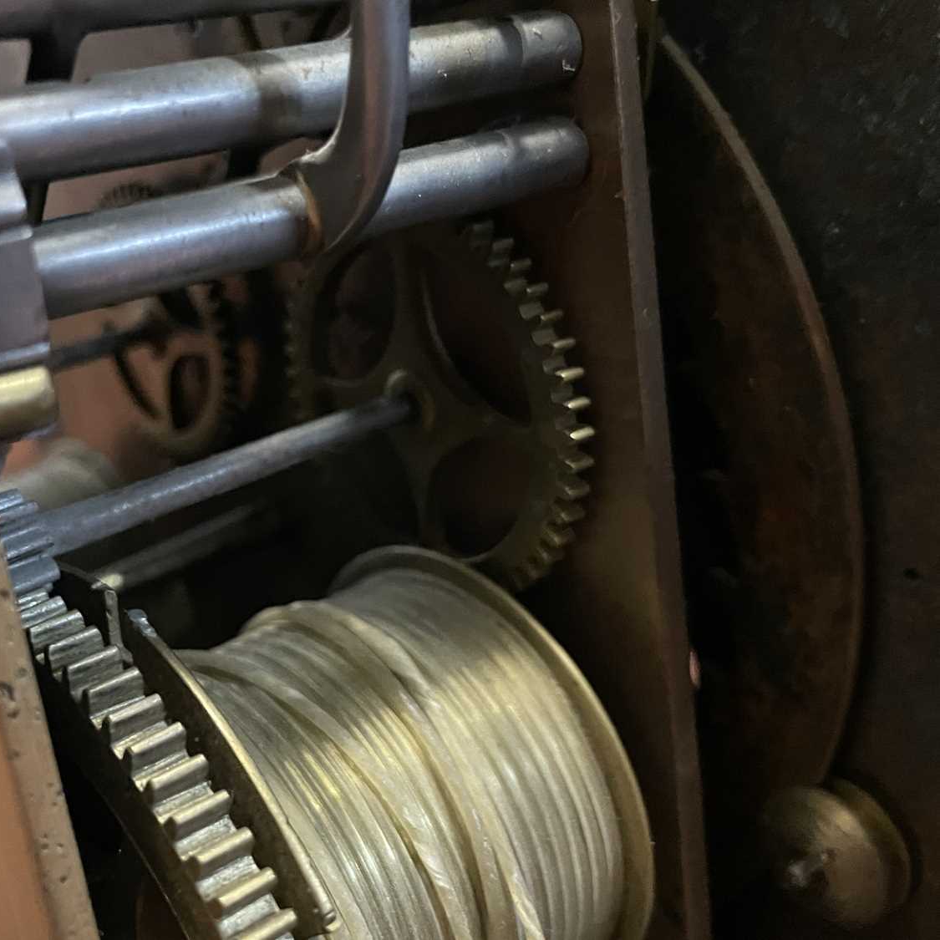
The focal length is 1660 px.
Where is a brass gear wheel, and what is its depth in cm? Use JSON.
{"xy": [459, 388], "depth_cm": 20.2}
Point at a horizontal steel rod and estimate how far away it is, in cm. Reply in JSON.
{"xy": [231, 99], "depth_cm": 15.4}
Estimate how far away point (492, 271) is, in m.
0.19
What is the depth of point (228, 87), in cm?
15.4
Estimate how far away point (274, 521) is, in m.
0.23
